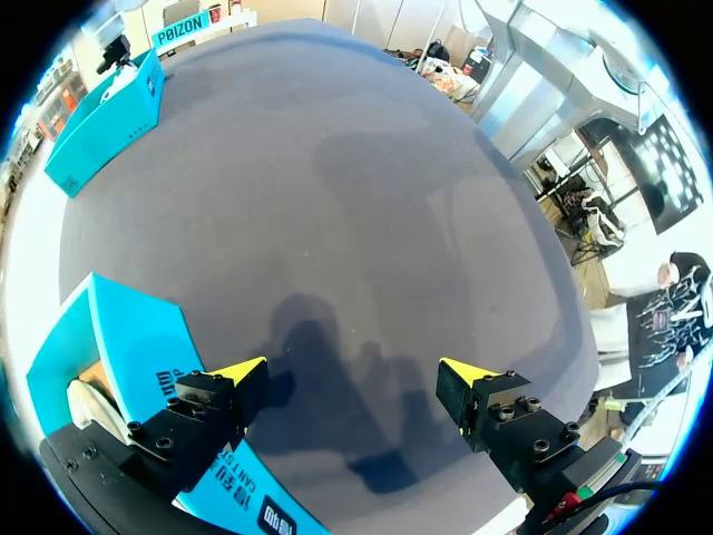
| lens-to-pixel <202, 144> distance | 11.3 inches |
| distance from camera to pixel <477, 130> | 15.9 inches |
| nearer of pixel <466, 183> and pixel <259, 440> | pixel <259, 440> |
| pixel <325, 95> distance from lens | 14.0 inches |
